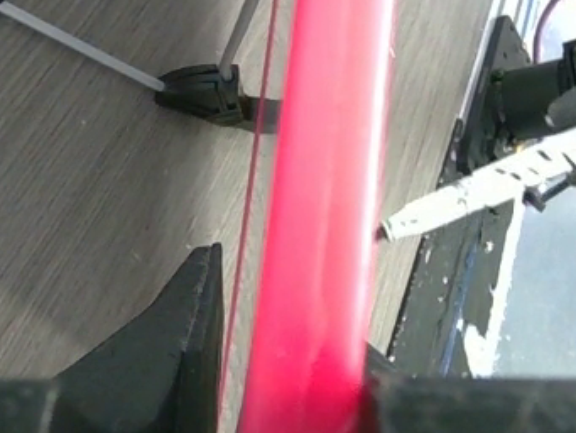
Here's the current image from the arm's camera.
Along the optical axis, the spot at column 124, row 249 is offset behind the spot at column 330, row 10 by 24 cm.
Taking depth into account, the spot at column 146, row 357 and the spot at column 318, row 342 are 3 cm apart.
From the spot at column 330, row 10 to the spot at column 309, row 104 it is 1 cm.
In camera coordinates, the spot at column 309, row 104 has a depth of 7 cm.
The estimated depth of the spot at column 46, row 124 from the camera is 29 cm.
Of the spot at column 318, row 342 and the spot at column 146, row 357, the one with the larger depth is the spot at column 146, row 357.
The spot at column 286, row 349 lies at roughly 6 cm from the camera.
